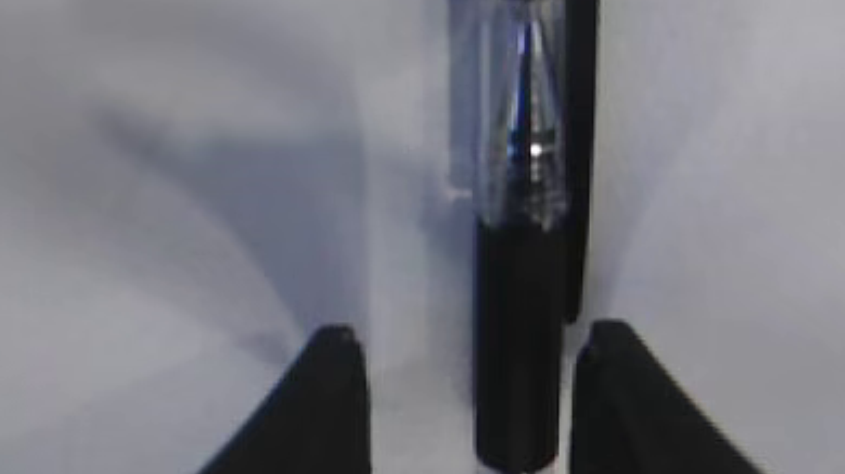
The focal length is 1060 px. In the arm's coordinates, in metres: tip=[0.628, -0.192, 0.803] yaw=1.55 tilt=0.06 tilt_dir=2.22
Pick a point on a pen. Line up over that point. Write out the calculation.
Pen: at (538, 20)
Going straight down, the gripper lands at: (464, 339)
Error right in the picture ≈ 0.008 m
Error up in the picture ≈ 0.037 m
Picture right, in the arm's axes = (cos(yaw), sin(yaw)) = (cos(1.55), sin(1.55)) = (0.021, 1.000)
Picture up, in the arm's axes = (-sin(yaw), cos(yaw)) = (-1.000, 0.021)
Move = error right × picture right + error up × picture up = 0.008 × (0.021, 1.000) + 0.037 × (-1.000, 0.021) = (-0.037, 0.009) m
Goal = tip + move = (0.628, -0.192) + (-0.037, 0.009) = (0.591, -0.183) m
Length of the move = √((-0.037)² + 0.009²) = 0.038 m
Already lined up (within 0.02 m)? 0.038 ≥ 0.02, so no
